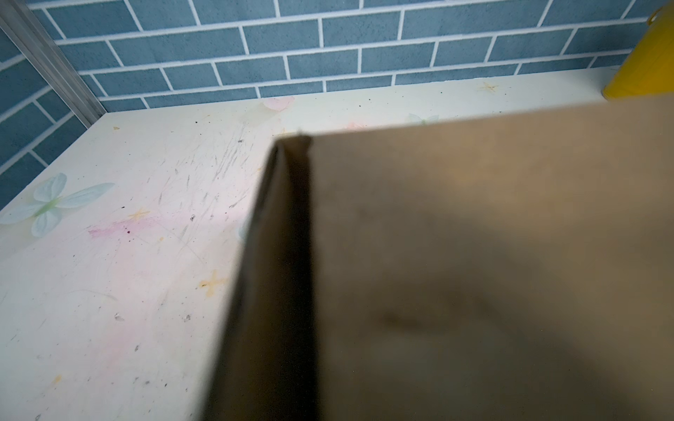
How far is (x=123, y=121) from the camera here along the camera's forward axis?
39.8cm

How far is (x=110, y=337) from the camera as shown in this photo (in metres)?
0.183

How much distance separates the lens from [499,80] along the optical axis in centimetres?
38.4

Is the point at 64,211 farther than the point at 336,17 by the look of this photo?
No

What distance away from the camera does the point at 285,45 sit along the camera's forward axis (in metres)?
0.391

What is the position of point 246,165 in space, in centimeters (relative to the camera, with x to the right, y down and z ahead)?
(-10.4, -7.7, 30.1)

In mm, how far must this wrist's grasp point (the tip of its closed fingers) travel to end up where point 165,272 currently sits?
190

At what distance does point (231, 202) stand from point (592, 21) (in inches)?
23.68

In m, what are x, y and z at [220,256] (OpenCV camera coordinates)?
(-0.100, 0.023, 0.220)

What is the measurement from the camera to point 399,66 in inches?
16.33

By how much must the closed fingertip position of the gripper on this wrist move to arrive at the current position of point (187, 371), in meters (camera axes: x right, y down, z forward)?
(-0.096, 0.041, 0.070)

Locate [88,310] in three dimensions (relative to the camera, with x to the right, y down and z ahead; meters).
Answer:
(-0.201, 0.063, 0.198)

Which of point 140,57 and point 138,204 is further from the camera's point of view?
point 140,57

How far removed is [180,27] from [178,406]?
479 mm

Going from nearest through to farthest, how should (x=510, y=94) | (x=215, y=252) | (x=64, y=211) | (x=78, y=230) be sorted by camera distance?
(x=215, y=252) → (x=78, y=230) → (x=64, y=211) → (x=510, y=94)

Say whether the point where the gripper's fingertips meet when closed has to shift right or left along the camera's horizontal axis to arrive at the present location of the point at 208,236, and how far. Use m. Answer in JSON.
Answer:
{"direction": "left", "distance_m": 0.118}

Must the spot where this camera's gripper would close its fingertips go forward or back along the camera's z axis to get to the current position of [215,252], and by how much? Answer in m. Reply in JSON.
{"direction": "forward", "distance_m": 0.130}

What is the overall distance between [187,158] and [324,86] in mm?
269

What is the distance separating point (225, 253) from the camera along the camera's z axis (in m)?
0.221

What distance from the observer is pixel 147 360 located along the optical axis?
170 mm

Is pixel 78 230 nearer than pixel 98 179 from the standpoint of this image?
Yes

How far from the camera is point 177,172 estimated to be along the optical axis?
0.304 meters

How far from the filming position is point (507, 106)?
0.336 meters

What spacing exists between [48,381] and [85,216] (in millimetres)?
172

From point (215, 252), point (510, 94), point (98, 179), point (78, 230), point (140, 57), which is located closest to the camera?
point (215, 252)

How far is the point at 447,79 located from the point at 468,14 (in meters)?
0.084

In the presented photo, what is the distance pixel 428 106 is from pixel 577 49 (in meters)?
0.295
